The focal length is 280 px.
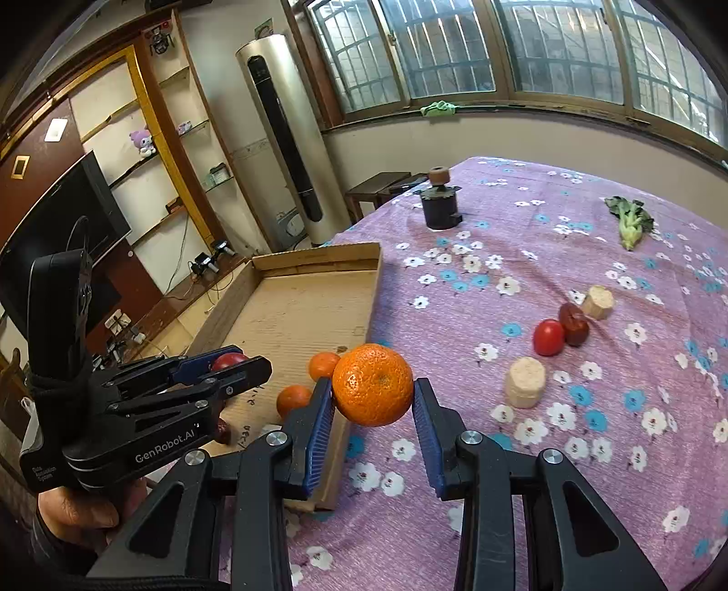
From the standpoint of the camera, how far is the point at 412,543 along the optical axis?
14.0 cm

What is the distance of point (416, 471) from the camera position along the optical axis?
0.586 ft

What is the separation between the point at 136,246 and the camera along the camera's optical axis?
4.615ft

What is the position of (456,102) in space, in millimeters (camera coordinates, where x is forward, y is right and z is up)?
(1131, 450, 1121)

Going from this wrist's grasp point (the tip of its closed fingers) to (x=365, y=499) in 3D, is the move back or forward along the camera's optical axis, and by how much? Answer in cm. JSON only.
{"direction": "forward", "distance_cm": 4.1}

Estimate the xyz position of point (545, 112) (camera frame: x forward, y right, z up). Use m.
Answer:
(0.798, 0.753, 0.868)

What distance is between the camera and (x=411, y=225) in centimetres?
43.9

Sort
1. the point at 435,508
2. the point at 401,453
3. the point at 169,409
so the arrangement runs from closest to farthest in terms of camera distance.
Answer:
1. the point at 169,409
2. the point at 435,508
3. the point at 401,453

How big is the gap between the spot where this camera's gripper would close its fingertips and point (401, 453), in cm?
9.5

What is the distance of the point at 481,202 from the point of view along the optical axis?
452 mm

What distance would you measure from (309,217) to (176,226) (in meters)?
1.01

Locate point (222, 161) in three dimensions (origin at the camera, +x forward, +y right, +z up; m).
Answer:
(1.563, -1.048, 1.077)

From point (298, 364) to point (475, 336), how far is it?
0.580 feet

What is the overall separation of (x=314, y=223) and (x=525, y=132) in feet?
5.09

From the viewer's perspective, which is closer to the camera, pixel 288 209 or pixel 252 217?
pixel 252 217

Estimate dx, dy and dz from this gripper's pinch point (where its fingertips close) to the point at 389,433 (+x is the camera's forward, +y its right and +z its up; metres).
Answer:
(0.077, 0.013, -0.057)

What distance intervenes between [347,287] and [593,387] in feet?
0.97

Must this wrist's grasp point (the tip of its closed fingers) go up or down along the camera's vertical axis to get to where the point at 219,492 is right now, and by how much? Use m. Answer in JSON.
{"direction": "down", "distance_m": 0.017}

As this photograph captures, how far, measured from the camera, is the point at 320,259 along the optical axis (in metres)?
0.38

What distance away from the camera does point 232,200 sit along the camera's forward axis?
176.3 centimetres

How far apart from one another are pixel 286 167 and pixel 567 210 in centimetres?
180.8

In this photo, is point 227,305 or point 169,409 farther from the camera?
point 227,305

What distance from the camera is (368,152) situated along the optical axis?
1.69 metres

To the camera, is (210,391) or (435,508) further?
(435,508)

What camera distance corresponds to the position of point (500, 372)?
218mm

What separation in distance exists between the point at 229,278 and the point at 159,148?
1082 mm

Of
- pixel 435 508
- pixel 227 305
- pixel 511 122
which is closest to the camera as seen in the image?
pixel 435 508
